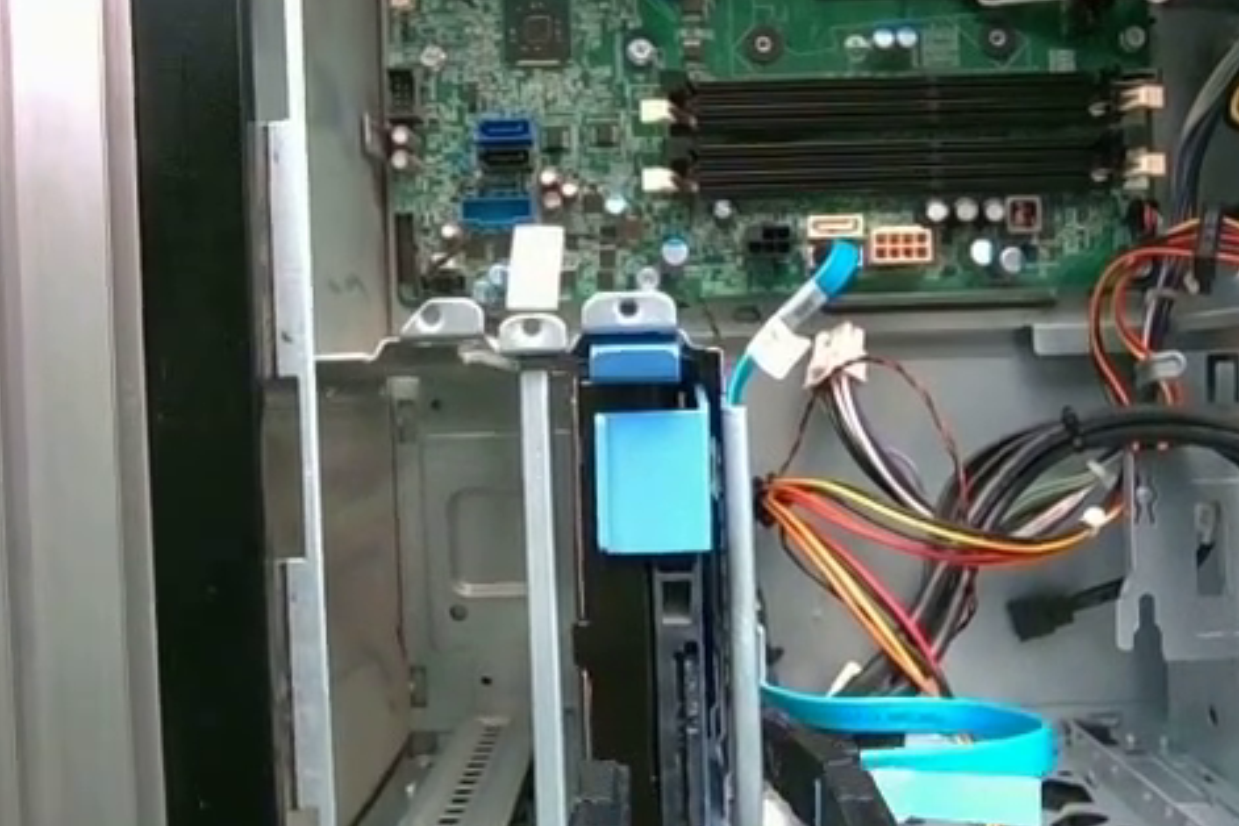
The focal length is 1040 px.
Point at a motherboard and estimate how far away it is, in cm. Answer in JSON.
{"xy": [719, 30], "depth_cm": 32.7}
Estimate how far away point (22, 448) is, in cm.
34.5
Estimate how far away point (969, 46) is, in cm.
32.8
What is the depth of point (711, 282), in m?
0.33
